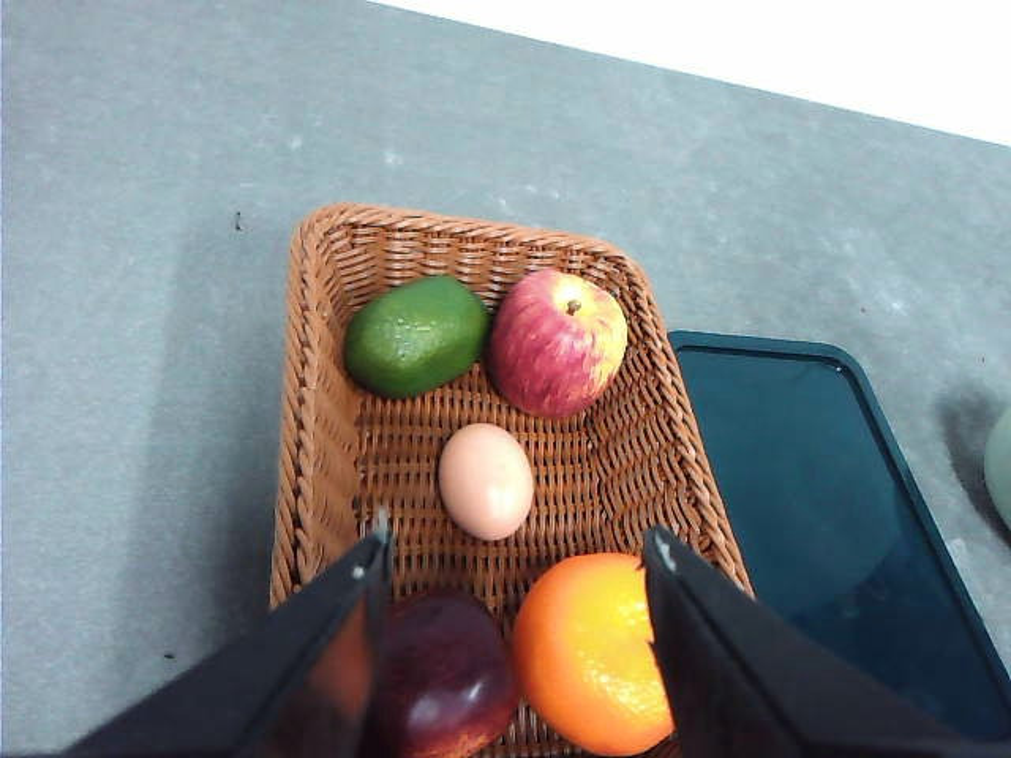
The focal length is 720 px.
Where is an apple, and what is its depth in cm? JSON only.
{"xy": [556, 340], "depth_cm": 35.1}
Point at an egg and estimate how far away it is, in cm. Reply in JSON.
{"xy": [485, 480], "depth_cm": 32.7}
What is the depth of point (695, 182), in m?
0.612
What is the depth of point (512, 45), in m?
0.654
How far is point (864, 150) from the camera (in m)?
0.740
